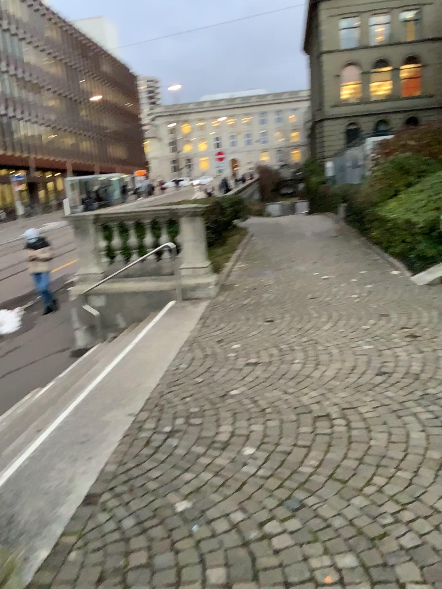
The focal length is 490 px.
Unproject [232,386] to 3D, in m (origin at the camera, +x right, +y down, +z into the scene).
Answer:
(0.10, 0.81, 3.98)

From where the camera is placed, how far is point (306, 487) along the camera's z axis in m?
2.55

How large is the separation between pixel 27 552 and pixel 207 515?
844 mm

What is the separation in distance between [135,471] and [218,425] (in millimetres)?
689

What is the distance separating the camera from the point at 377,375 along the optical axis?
3965 millimetres

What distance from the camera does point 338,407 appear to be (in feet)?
11.2

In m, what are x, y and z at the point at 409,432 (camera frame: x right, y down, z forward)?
(1.18, 0.90, 3.02)

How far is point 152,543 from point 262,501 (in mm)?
584

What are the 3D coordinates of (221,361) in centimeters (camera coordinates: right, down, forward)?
(1, 69, 457)

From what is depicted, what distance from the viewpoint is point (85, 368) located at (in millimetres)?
4875

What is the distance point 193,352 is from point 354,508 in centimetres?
271

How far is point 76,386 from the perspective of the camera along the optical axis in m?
4.40

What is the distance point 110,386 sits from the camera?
4.24 metres

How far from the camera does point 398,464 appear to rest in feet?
8.74

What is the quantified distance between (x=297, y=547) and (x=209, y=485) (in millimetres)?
683

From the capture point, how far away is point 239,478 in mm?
2717

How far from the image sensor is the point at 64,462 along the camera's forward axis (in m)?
3.06
